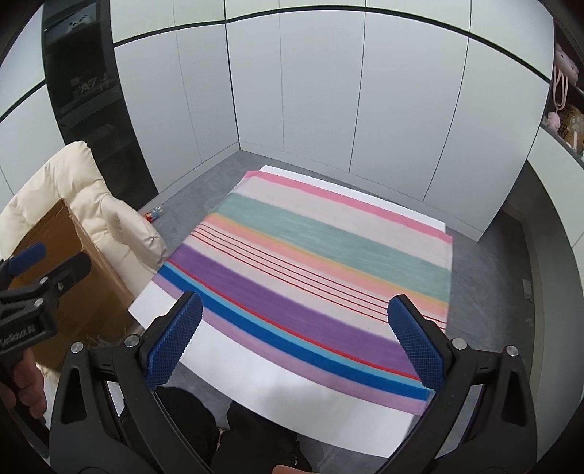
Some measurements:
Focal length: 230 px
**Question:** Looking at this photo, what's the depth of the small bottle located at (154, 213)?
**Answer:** About 112.7 centimetres from the camera.

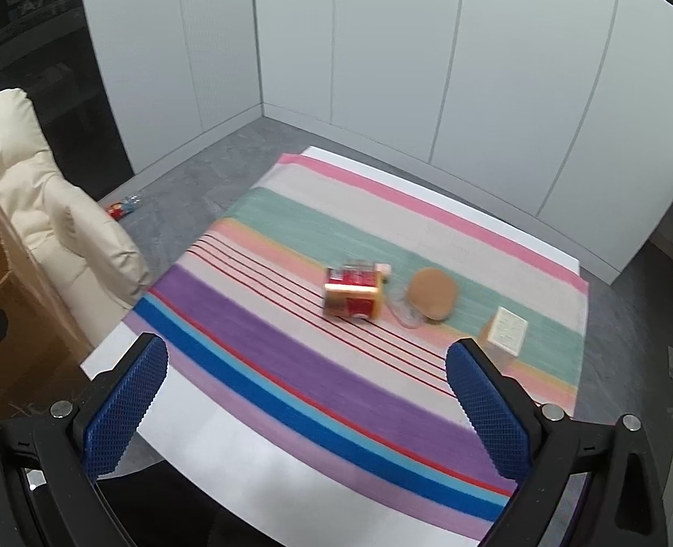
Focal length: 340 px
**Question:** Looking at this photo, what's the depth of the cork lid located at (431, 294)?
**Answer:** About 38.1 centimetres from the camera.

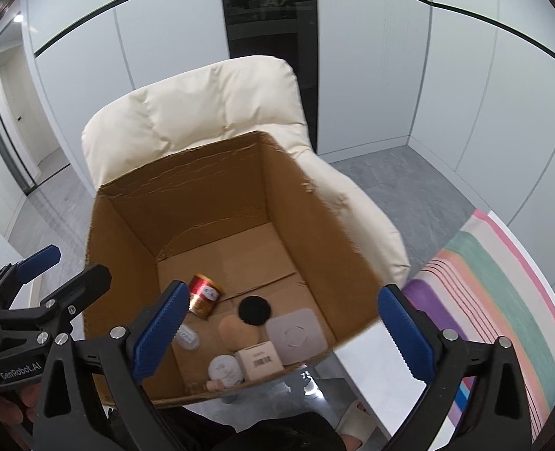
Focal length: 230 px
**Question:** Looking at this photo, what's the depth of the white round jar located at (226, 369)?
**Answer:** About 29.1 centimetres from the camera.

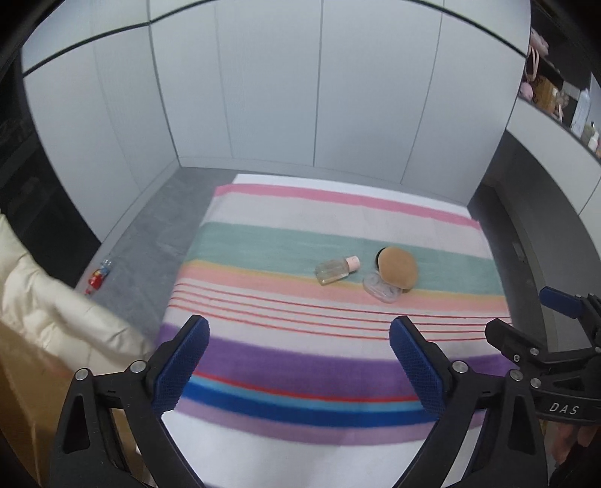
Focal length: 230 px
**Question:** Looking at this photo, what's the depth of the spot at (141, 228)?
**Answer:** About 98.1 centimetres from the camera.

